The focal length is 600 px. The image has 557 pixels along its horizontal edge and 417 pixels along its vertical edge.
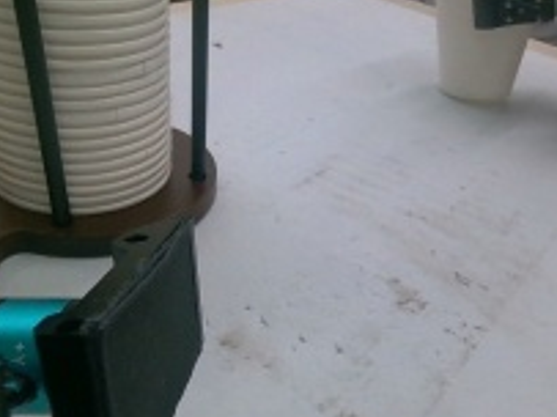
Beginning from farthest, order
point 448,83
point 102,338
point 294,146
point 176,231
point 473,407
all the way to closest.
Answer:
point 448,83, point 294,146, point 473,407, point 176,231, point 102,338

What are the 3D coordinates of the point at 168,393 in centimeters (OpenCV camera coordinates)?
(-1.6, 2.8, 9.1)

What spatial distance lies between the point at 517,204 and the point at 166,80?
0.19m

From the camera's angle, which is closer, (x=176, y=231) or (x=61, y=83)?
(x=176, y=231)

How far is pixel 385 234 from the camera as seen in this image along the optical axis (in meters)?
0.28

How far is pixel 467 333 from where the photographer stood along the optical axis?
0.23 metres

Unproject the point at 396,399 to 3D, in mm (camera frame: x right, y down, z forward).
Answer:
(41, 66, 198)

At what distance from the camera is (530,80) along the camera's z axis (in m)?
0.49

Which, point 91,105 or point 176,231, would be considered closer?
point 176,231

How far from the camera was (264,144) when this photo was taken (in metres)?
0.34

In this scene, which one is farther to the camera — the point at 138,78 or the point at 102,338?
the point at 138,78

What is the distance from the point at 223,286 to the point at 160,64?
3.60 inches

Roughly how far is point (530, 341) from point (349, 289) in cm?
7.6

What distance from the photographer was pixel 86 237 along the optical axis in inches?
9.55

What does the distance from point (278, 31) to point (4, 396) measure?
0.48m

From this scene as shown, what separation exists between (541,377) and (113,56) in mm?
195

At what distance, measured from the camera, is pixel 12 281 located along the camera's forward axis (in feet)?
0.76

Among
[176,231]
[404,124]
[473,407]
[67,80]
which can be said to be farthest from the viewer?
[404,124]

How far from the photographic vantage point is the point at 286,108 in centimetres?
38.8

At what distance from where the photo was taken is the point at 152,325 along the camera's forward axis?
0.09m

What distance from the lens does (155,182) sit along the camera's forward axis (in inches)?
10.57

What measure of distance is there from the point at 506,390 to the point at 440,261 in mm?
75

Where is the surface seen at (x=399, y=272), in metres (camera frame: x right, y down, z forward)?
(0.053, 0.028, 0.255)
